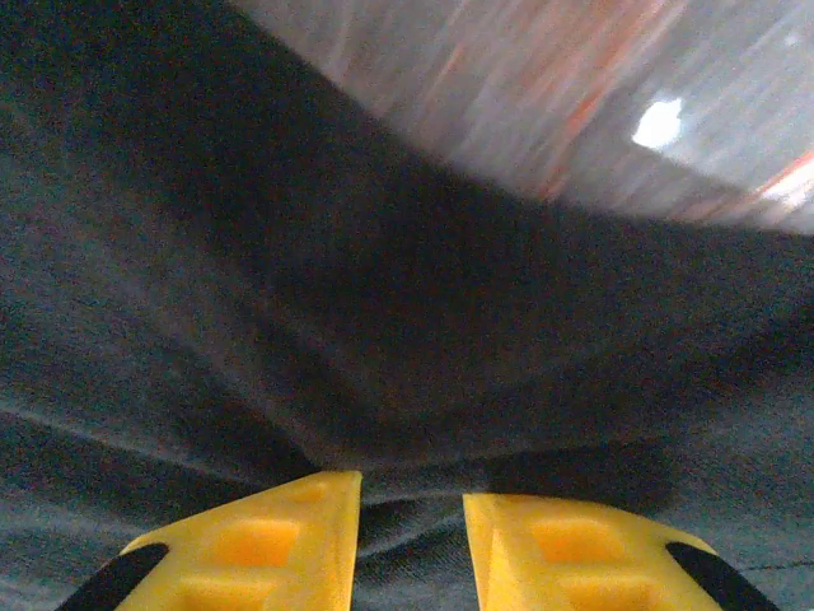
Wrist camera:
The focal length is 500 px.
What left-right shift would put the TCP in line with the black fabric at [256, 298]? 1.0 inches to the left
wrist cam says up or down from the gripper's centerline for the black fabric at [256, 298]? up
